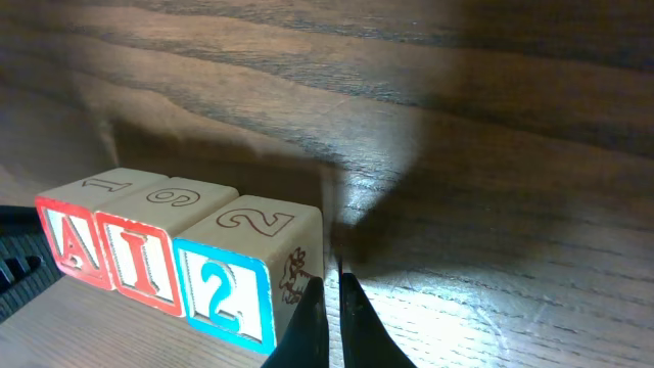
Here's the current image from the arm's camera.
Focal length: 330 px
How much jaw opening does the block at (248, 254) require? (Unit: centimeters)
3.5 centimeters

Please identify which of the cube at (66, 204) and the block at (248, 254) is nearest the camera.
The block

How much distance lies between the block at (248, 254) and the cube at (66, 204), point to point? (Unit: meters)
0.065 meters

